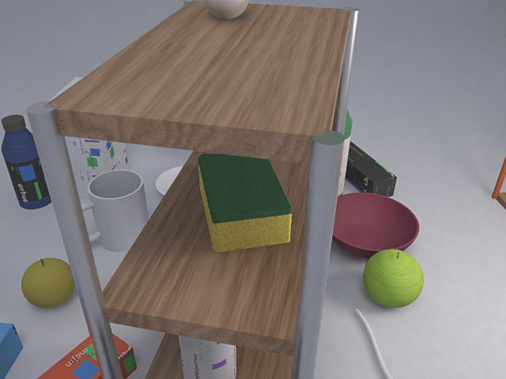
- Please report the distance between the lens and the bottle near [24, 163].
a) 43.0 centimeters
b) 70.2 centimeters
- b
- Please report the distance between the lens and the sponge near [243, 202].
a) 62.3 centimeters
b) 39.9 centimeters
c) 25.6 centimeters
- b
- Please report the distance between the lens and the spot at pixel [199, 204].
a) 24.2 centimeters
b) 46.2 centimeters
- b
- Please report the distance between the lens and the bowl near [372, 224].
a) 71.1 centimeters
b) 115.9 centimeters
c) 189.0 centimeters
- a
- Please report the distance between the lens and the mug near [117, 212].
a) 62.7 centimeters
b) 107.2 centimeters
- a
